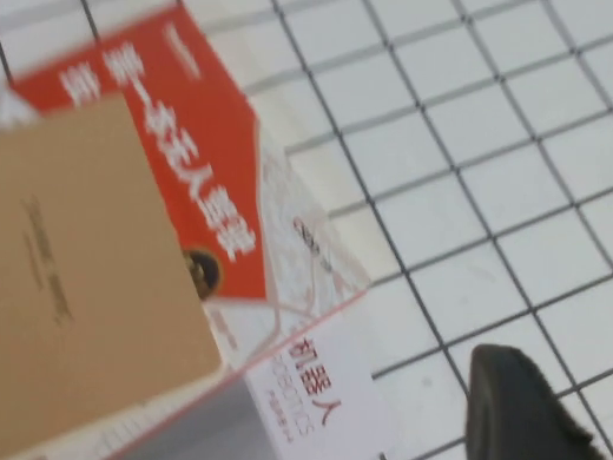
(1) How far is the point at x=249, y=176 away from the point at x=370, y=271 in centimetres?
Solution: My estimate is 7.5 cm.
(2) Measure the straight-line distance from the point at x=110, y=255 to the point at x=189, y=262. Answer in centimetres.
Solution: Somewhere around 3.3 cm.
(3) Camera-to-point at x=406, y=24 range in centimetres?
Solution: The camera is 41.1 cm from the point at x=406, y=24.
(4) For the point at x=47, y=72 and the point at x=10, y=330, how much farther from the camera is the first in centimetres?
Solution: The point at x=47, y=72 is 6.3 cm farther back.
(5) how far apart the point at x=406, y=24 and the point at x=47, y=72
Answer in centimetres.
Solution: My estimate is 19.5 cm.
